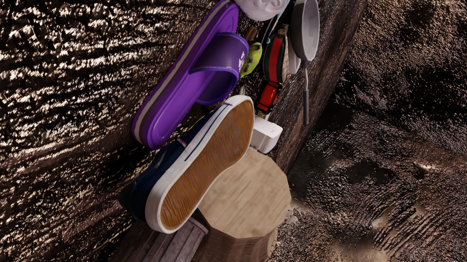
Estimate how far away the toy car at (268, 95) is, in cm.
108.1
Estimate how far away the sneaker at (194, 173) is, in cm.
61.5
